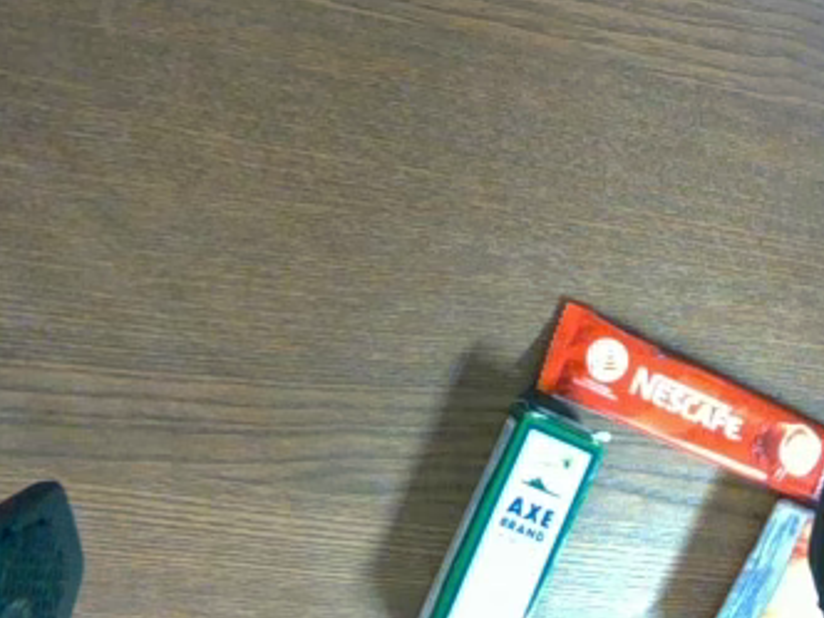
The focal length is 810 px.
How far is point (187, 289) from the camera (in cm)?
27.6
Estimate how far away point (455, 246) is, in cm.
29.4
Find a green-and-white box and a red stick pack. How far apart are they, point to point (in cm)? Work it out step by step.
Green-and-white box: pixel (534, 482), depth ≈ 27.0 cm
Red stick pack: pixel (611, 373), depth ≈ 29.3 cm
Offset in the image plane ≈ 4.5 cm
Depth offset = 29.3 − 27.0 = 2.3 cm
Straight-line distance = √(offset in the image plane² + depth offset²) = √(4.5² + 2.3²) = 5.1 cm
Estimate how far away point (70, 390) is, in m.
0.269
